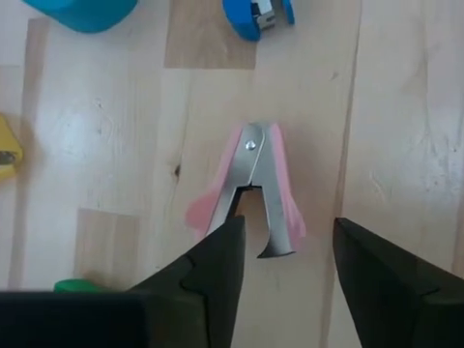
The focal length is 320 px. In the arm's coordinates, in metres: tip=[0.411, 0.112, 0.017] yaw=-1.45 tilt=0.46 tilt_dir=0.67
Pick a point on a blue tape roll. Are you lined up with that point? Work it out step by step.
Blue tape roll: pixel (89, 15)
Where the gripper would land: (294, 225)
Error right in the image ≈ -0.097 m
Error up in the image ≈ 0.094 m
Image right, in the arm's axes = (cos(yaw), sin(yaw)) = (cos(-1.45), sin(-1.45)) = (0.121, -0.993)
Image up, in the arm's axes = (-sin(yaw), cos(yaw)) = (0.993, 0.121)
Move = error right × image right + error up × image up = -0.097 × (0.121, -0.993) + 0.094 × (0.993, 0.121) = (0.082, 0.108) m
Target = tip + move = (0.411, 0.112) + (0.082, 0.108) = (0.493, 0.220) m
Length of the move = √(0.082² + 0.108²) = 0.136 m
Lined up (within 0.02 m)? 0.136 ≥ 0.02, so no
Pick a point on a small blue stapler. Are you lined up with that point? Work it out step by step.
Small blue stapler: pixel (250, 14)
Where the gripper would land: (294, 225)
Error right in the image ≈ -0.017 m
Error up in the image ≈ 0.084 m
Image right, in the arm's axes = (cos(yaw), sin(yaw)) = (cos(-1.45), sin(-1.45)) = (0.121, -0.993)
Image up, in the arm's axes = (-sin(yaw), cos(yaw)) = (0.993, 0.121)
Move = error right × image right + error up × image up = -0.017 × (0.121, -0.993) + 0.084 × (0.993, 0.121) = (0.081, 0.027) m
Target = tip + move = (0.411, 0.112) + (0.081, 0.027) = (0.492, 0.139) m
Length of the move = √(0.081² + 0.027²) = 0.085 m
Lined up (within 0.02 m)? 0.085 ≥ 0.02, so no
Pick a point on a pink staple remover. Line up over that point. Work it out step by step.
Pink staple remover: pixel (252, 164)
Where the gripper would land: (294, 225)
Error right in the image ≈ -0.016 m
Error up in the image ≈ 0.023 m
Image right, in the arm's axes = (cos(yaw), sin(yaw)) = (cos(-1.45), sin(-1.45)) = (0.121, -0.993)
Image up, in the arm's axes = (-sin(yaw), cos(yaw)) = (0.993, 0.121)
Move = error right × image right + error up × image up = -0.016 × (0.121, -0.993) + 0.023 × (0.993, 0.121) = (0.021, 0.019) m
Target = tip + move = (0.411, 0.112) + (0.021, 0.019) = (0.432, 0.131) m
Length of the move = √(0.021² + 0.019²) = 0.028 m
Lined up already (within 0.02 m)? 0.028 ≥ 0.02, so no
